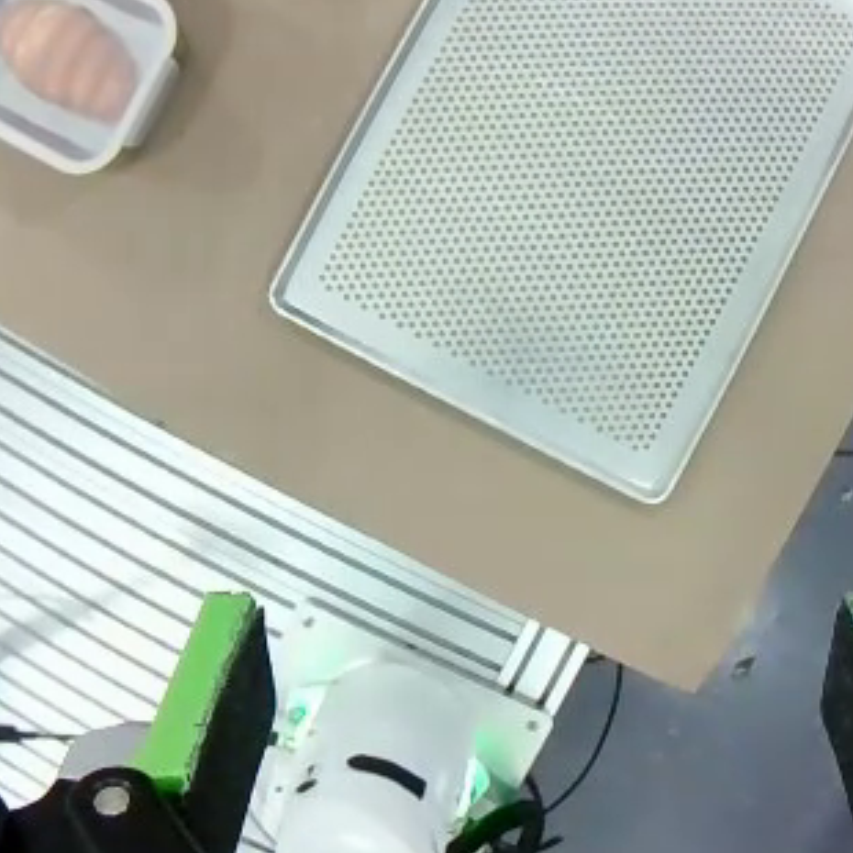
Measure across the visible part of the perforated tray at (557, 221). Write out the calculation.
Real span ~ 30.8 cm
Edge pixels: (398, 51), (789, 258)
Span in pixels = sqrt((789 - 398)**2 + (258 - 51)**2) = 442 px
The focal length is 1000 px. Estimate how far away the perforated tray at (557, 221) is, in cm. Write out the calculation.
Distance from the camera = focal length * real span / span in pixels = 1000 * 30.8 / 442 = 69.7 cm
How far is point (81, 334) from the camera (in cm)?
66.8
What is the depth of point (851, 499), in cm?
160.6
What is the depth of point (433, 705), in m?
0.773
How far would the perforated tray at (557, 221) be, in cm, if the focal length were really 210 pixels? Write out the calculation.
Distance from the camera = focal length * real span / span in pixels = 210 * 30.8 / 442 = 14.6 cm
